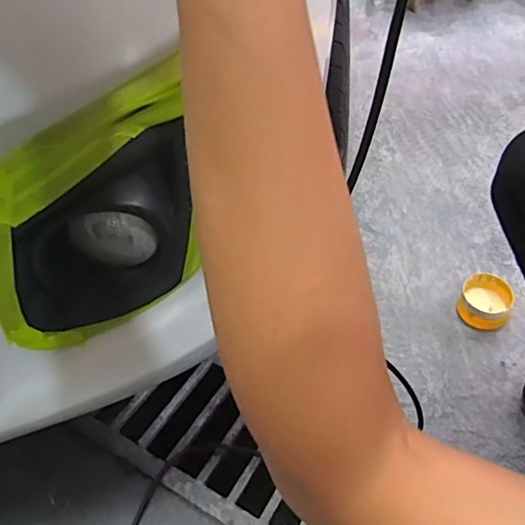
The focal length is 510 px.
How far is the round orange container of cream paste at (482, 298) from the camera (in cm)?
84.0
